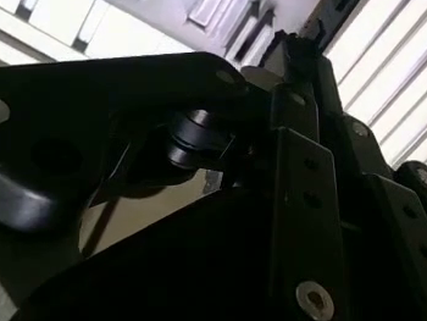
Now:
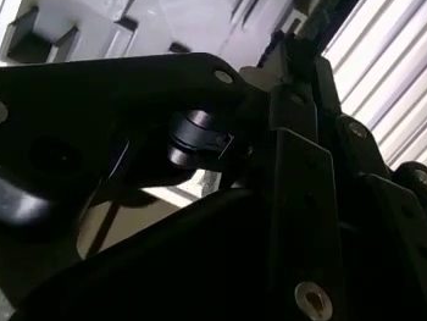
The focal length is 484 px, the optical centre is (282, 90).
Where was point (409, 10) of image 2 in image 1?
out of view
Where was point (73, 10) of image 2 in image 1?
out of view
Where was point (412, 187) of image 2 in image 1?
on the gripper
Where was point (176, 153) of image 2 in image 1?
on the gripper
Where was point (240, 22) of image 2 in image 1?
out of view
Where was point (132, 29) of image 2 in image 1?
out of view
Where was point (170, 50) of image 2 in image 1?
out of view
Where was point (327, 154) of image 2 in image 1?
on the gripper
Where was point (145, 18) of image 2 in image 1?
out of view
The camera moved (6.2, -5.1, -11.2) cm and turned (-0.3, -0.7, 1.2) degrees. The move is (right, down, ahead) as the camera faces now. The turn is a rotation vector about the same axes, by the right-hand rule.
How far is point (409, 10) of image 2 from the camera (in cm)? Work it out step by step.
Match in image 1: out of view, so can't triangulate
Estimated depth: about 38.8 cm
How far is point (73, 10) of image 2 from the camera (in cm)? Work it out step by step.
Match in image 1: out of view, so can't triangulate
Estimated depth: about 37.9 cm
